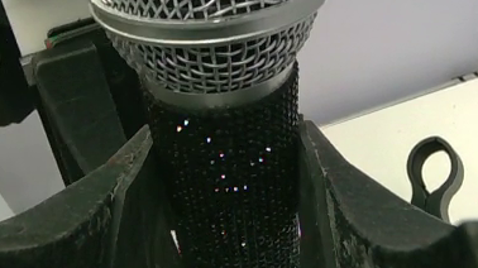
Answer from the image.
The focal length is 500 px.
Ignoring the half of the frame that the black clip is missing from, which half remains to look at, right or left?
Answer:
right
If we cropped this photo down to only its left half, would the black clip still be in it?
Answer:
no
